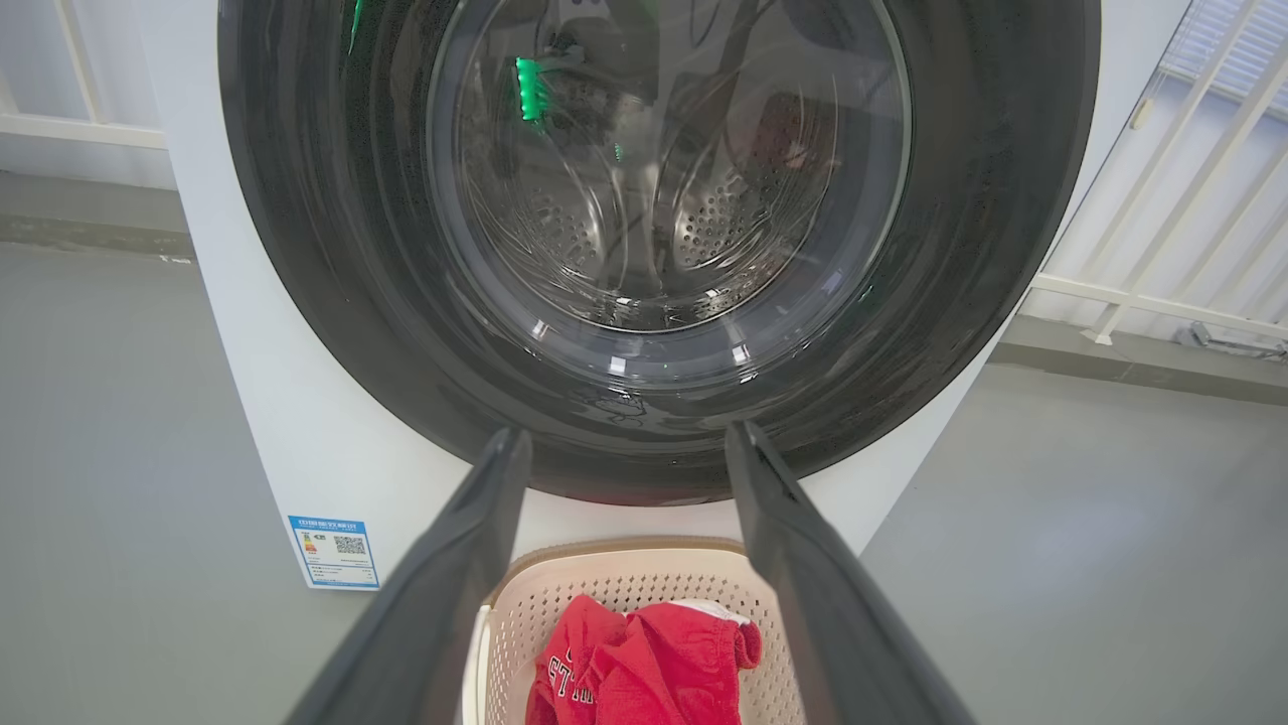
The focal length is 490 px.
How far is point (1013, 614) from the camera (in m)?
0.601
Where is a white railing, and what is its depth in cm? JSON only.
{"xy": [1182, 260], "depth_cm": 99.5}
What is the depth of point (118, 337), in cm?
66.0
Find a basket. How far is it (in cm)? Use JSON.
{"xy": [637, 572], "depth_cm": 46.7}
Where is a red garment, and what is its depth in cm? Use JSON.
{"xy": [641, 668], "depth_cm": 36.1}
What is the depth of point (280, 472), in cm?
38.6
